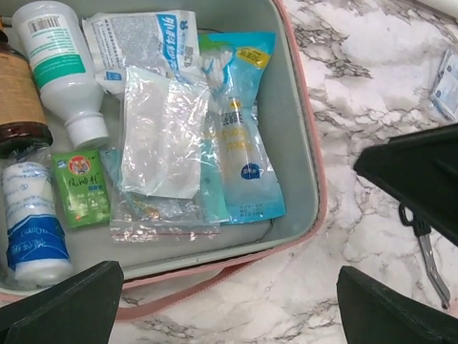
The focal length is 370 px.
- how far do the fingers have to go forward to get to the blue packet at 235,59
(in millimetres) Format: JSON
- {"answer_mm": 235}
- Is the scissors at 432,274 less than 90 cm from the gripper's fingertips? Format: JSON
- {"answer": true}
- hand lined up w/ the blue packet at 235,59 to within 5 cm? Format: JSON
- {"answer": true}
